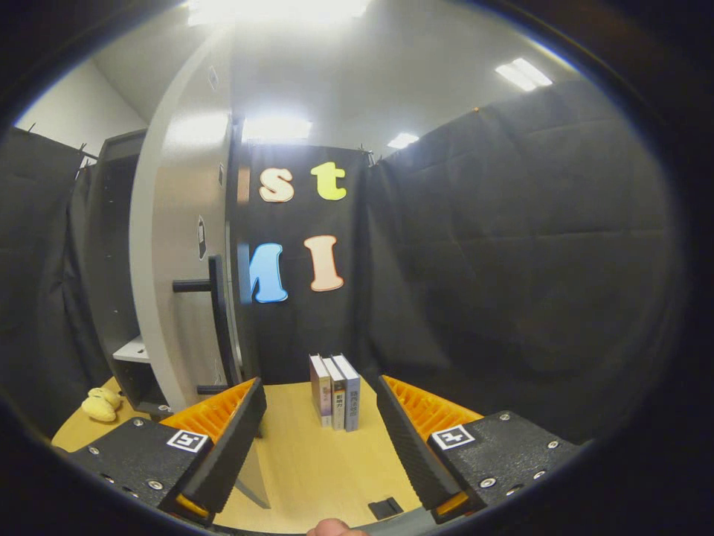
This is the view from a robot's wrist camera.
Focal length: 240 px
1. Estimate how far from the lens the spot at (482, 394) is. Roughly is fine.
around 69 cm
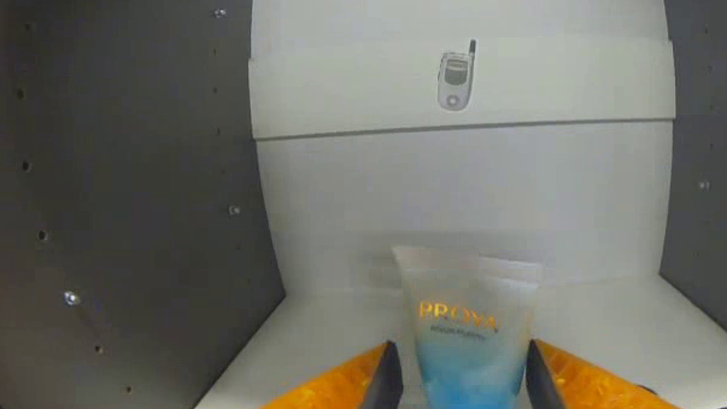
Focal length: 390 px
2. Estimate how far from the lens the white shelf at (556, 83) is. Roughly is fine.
around 25 cm
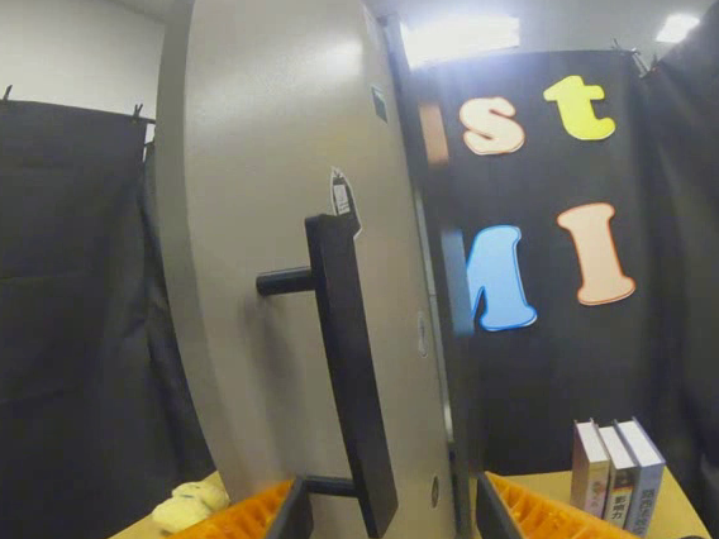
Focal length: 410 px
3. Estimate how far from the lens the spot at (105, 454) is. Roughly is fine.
around 97 cm
